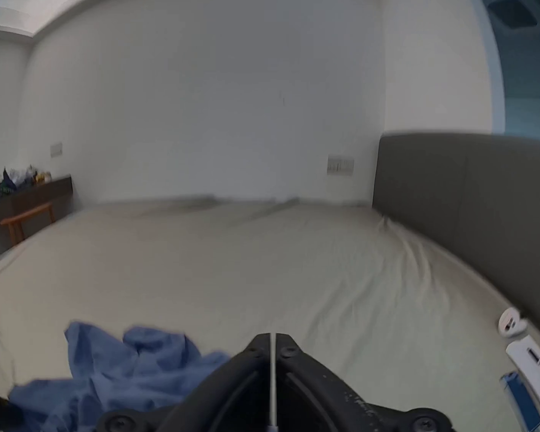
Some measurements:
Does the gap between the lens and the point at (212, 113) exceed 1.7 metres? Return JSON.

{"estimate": false}

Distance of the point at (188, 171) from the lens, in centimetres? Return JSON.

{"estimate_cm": 130.6}

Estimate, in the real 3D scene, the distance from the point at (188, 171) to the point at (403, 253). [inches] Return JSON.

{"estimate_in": 49.3}

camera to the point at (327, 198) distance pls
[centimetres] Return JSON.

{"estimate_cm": 139.7}

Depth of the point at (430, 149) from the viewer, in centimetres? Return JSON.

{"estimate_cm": 77.7}

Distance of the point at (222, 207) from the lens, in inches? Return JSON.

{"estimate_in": 45.8}

